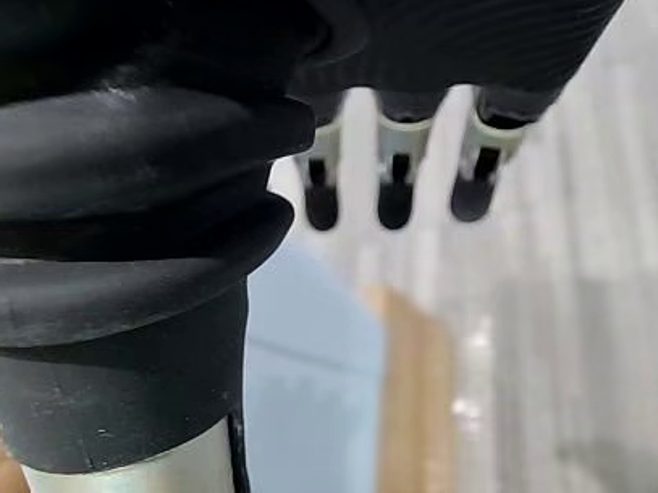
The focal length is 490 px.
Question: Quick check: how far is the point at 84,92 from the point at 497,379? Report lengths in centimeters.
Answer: About 61.0cm

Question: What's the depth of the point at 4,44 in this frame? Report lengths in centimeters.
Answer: About 4.0cm

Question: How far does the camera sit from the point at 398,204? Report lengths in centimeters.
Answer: About 17.2cm

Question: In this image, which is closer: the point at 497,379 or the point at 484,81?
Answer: The point at 484,81

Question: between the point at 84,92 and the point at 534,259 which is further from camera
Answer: The point at 534,259

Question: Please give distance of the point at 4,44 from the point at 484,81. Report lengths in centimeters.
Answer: About 7.5cm

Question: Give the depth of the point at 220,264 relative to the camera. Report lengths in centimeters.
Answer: About 5.7cm

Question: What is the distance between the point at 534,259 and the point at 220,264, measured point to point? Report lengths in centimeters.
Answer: About 62.5cm

